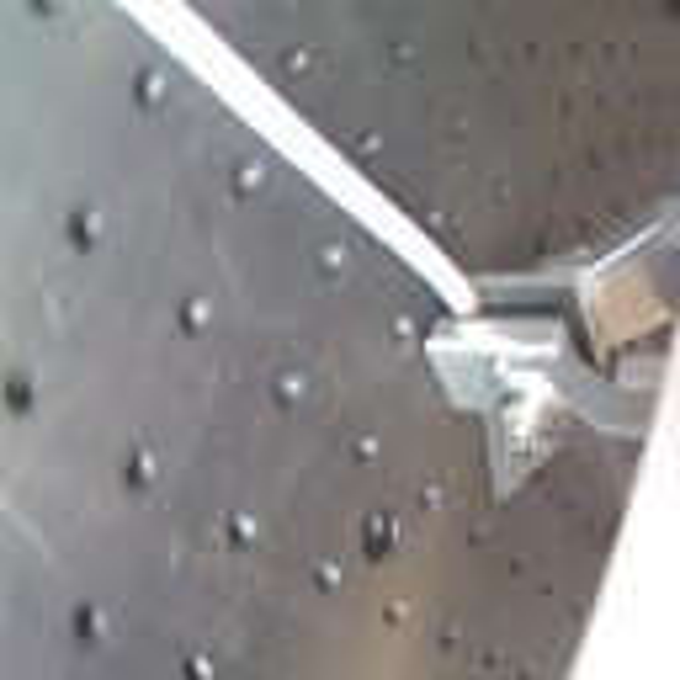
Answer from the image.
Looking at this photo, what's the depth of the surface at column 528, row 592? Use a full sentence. The surface at column 528, row 592 has a depth from the camera of 0.172 m.
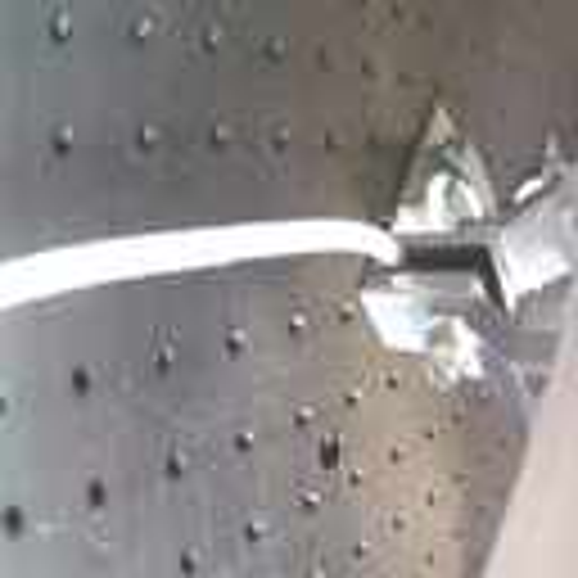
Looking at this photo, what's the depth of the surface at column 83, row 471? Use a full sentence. The surface at column 83, row 471 has a depth from the camera of 0.117 m.
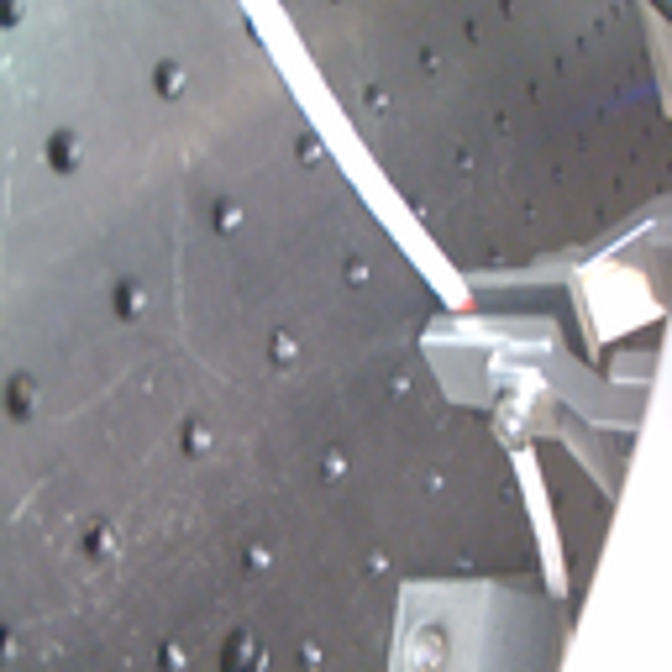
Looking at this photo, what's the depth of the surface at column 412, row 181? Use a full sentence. The surface at column 412, row 181 has a depth from the camera of 0.141 m.
